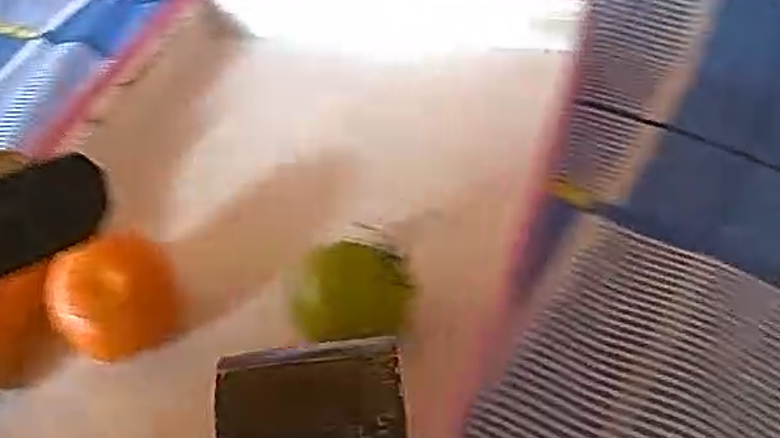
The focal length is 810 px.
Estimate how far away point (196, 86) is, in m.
0.35
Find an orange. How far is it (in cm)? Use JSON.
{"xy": [111, 294], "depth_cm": 23.2}
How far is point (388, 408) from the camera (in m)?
0.11
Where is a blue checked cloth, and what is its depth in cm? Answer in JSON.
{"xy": [678, 360], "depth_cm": 20.9}
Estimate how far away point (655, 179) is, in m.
0.26
